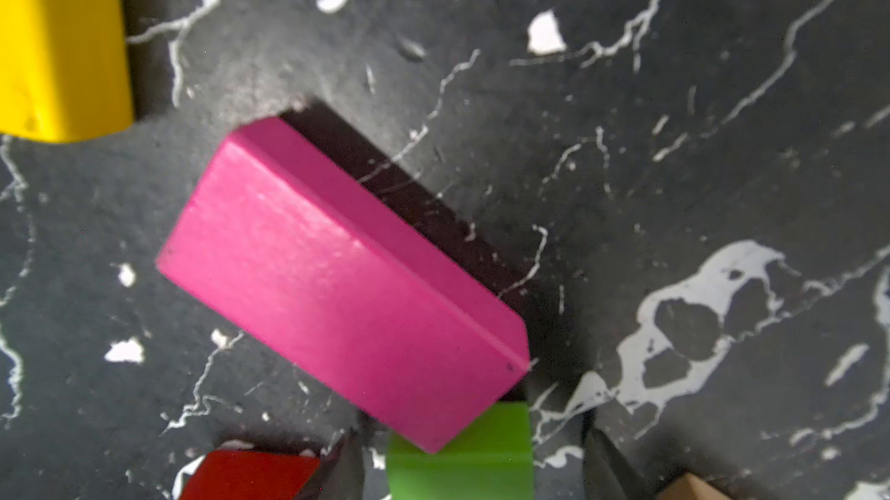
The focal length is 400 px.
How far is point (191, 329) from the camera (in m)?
0.089
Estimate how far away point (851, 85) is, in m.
0.066
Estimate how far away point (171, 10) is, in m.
0.066
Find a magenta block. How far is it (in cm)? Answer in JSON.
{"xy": [345, 282], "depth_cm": 6.6}
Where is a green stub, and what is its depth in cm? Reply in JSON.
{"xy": [462, 488], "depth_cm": 8.4}
